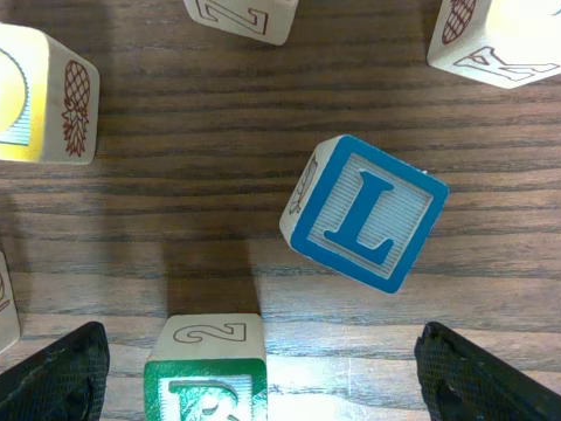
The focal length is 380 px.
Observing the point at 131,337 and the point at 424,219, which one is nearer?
the point at 424,219

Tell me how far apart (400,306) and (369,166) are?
5.8 centimetres

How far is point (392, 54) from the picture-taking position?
118 millimetres

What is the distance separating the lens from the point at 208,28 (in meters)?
0.112

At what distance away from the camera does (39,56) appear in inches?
3.17

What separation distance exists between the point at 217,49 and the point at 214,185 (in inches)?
1.60

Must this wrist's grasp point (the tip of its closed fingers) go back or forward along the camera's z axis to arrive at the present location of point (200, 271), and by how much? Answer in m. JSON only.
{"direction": "forward", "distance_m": 0.024}

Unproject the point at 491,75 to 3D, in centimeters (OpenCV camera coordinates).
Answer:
(6.1, -3.9, 11.3)

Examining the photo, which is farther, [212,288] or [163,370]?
[212,288]

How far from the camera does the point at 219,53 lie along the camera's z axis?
4.44 inches

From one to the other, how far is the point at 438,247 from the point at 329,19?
0.259 ft

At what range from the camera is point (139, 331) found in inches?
4.69

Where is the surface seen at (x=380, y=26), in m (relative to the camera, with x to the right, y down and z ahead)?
(0.030, -0.056, 0.116)

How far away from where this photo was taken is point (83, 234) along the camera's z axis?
4.50 inches

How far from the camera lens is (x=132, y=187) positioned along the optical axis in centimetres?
11.4

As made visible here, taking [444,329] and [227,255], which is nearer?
[444,329]

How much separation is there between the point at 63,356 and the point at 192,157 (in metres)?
0.064

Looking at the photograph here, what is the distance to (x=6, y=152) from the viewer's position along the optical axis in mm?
82

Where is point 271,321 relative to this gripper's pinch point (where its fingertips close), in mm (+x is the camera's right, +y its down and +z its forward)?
(3, 2, 28)

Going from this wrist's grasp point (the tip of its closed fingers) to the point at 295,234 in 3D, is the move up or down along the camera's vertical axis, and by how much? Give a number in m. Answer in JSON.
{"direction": "up", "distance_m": 0.028}

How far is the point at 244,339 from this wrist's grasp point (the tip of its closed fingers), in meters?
0.008

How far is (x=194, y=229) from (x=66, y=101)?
50mm

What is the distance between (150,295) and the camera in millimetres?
118

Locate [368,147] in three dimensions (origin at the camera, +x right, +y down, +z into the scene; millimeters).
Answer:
(20, -14, 89)

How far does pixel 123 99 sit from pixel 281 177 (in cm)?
5.3
